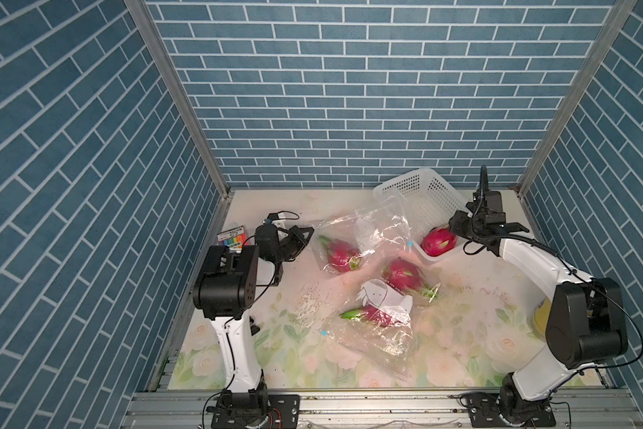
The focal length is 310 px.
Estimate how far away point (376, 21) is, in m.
0.81
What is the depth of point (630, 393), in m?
0.79
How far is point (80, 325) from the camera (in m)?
0.62
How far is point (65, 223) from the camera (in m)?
0.59
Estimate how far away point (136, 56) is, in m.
0.79
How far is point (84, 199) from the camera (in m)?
0.63
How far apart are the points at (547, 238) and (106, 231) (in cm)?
131.1
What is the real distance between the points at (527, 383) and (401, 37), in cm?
87.1
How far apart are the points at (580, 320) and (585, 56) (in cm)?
80.0
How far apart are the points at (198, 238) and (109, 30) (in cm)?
62.4
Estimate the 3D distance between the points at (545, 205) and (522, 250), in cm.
65.0
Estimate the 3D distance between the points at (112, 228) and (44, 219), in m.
0.16
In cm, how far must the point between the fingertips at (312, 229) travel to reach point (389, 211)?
25.8
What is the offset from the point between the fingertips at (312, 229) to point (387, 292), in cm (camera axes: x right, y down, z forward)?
23.2, 16.7, -16.0
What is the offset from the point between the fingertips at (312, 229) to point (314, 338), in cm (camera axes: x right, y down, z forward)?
2.8, 29.6, -15.5
